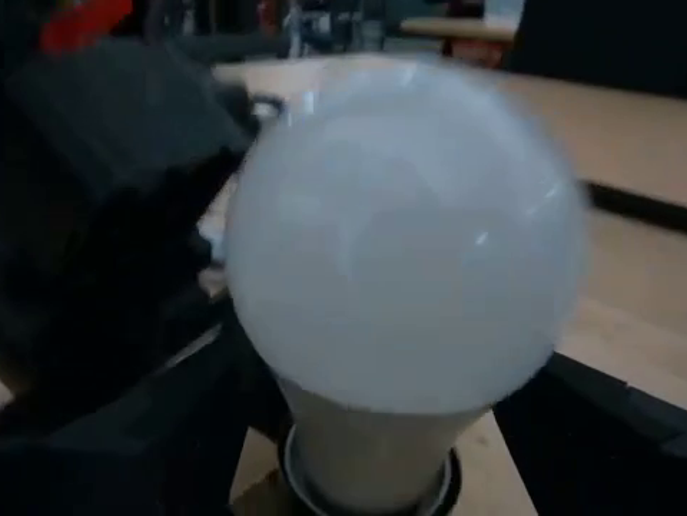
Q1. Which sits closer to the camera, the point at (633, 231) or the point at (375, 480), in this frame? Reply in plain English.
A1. Comparing the point at (633, 231) with the point at (375, 480), the nearer to the camera is the point at (375, 480).

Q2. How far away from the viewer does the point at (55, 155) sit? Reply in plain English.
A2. From the viewpoint of this photo, the point at (55, 155) is 0.093 meters away.

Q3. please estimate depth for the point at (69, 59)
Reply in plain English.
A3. Relative to the camera, the point at (69, 59) sits at a depth of 0.101 meters.

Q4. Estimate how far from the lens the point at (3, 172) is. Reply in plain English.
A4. From the lens, the point at (3, 172) is about 0.100 meters away.

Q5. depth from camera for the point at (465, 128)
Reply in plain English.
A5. The camera sees the point at (465, 128) at a depth of 0.066 meters.

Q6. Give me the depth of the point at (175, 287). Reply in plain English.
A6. From the lens, the point at (175, 287) is about 0.145 meters away.

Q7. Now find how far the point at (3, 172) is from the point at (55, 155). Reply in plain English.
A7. distance from the point at (55, 155) to the point at (3, 172) is roughly 0.019 meters

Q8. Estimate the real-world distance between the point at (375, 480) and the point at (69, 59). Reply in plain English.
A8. Taking depth into account, the point at (375, 480) and the point at (69, 59) are 0.111 meters apart.

